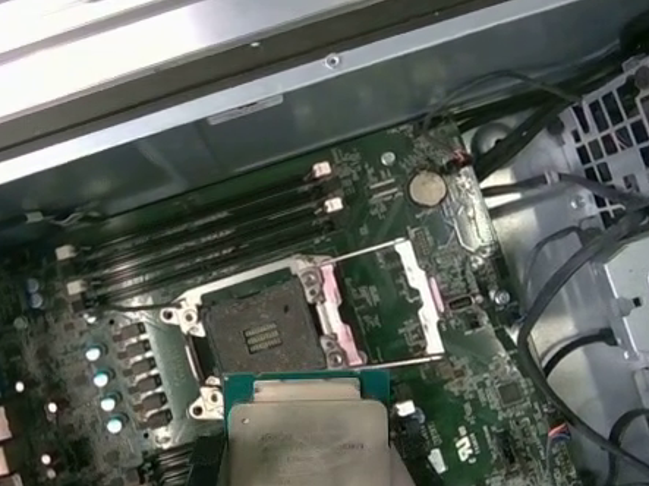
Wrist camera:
What's the depth to the cpu cover at (424,297), in centimeters? Answer in JSON. -> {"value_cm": 33.1}
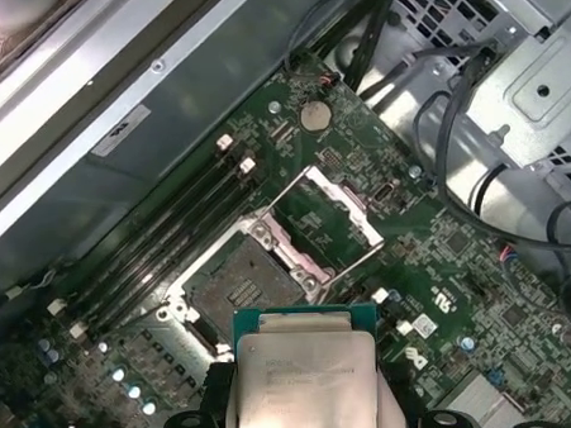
What's the depth to the spot at (481,24), in centimeters? Answer in JSON. -> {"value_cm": 27.5}
